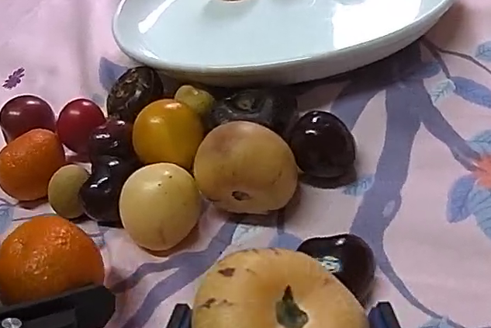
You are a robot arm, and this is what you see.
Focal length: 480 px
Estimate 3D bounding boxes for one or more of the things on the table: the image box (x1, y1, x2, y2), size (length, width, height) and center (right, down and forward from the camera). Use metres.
1. pale yellow plum: [119, 162, 202, 252], [0.036, 0.027, 0.029], [-0.037, 0.021, 0.211] m

